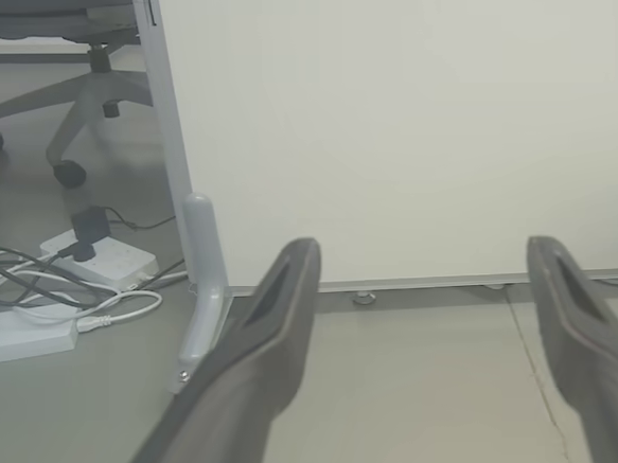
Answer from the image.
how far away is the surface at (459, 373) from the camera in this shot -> The surface at (459, 373) is at a depth of 0.765 m.
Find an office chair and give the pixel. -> (24, 1)
